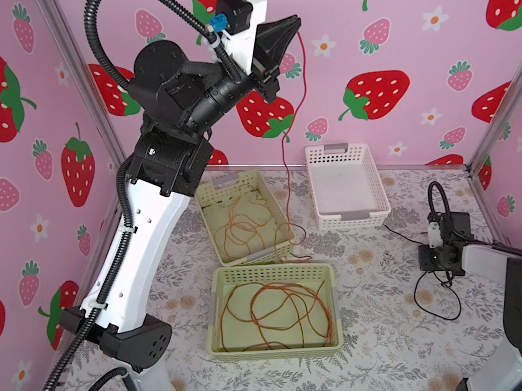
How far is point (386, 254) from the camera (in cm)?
102.5
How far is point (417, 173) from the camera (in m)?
1.226
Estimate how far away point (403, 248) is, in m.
1.039
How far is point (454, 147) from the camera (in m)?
1.210
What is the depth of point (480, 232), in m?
1.075
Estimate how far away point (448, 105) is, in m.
1.095
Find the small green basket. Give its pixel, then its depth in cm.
(245, 221), 109.4 cm
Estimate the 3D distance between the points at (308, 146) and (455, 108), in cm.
45.5
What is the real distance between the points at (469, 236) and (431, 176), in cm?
45.8
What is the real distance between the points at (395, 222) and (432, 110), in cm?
35.9
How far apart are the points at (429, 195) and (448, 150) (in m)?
0.411
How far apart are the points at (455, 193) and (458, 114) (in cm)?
24.7
